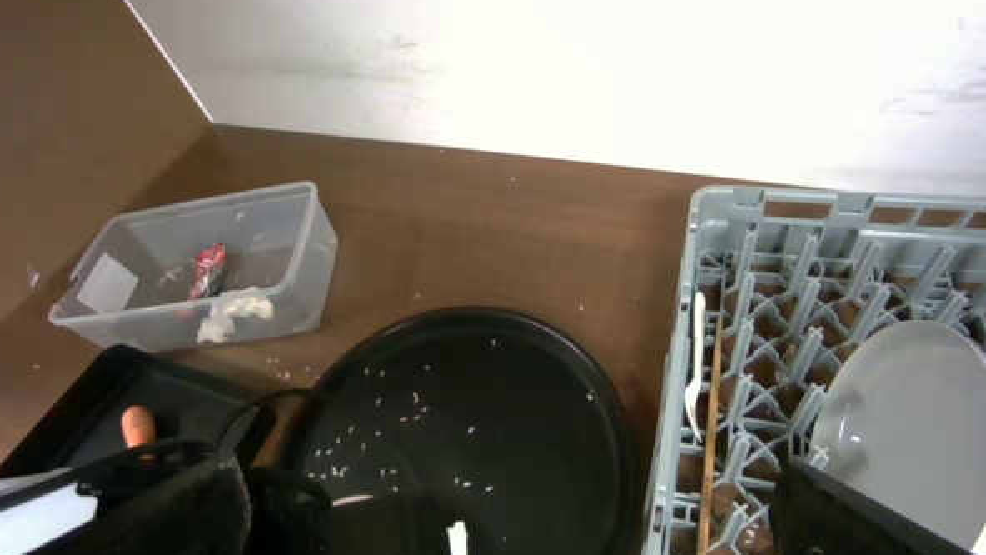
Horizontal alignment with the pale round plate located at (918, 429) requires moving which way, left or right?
Right.
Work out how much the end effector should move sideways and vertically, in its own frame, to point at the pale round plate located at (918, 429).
0.284 m to the right, 0.168 m down.
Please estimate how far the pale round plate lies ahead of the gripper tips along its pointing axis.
0.223 m.
